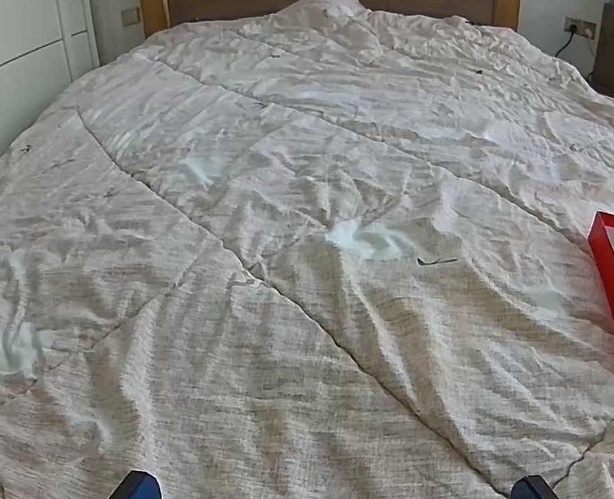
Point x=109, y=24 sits 170.9 centimeters from the camera.
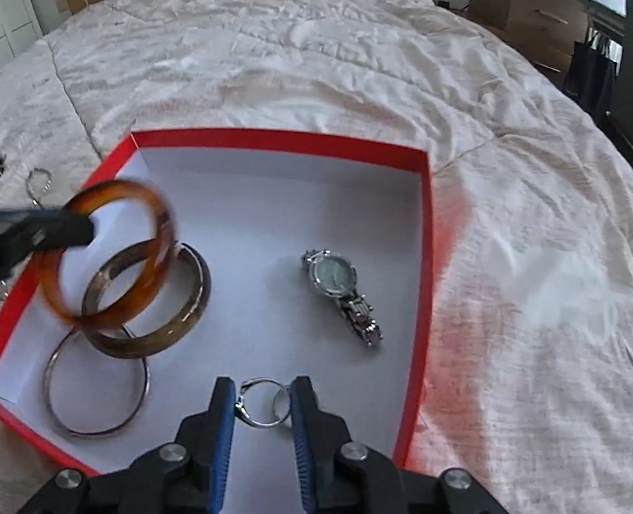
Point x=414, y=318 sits 16.2 centimeters from the camera.
